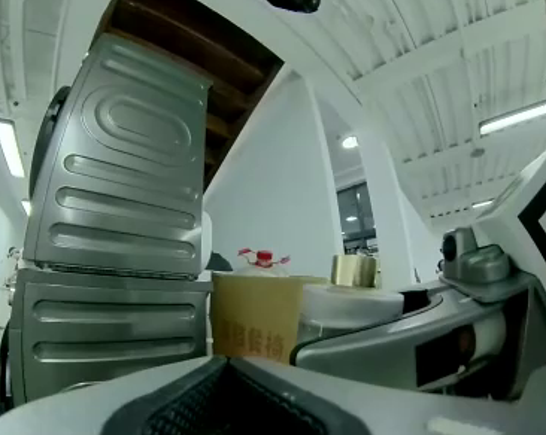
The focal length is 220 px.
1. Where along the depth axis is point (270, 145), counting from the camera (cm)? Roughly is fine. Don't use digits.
one hundred sixty-eight centimetres
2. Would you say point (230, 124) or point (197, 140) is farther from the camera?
point (230, 124)
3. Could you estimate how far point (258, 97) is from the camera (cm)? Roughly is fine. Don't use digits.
one hundred sixty-nine centimetres
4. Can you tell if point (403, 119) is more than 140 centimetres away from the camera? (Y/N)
Y
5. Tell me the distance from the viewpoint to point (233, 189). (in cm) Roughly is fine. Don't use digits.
one hundred eighty-seven centimetres
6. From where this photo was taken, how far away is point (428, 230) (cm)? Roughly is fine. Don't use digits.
five hundred ninety-two centimetres
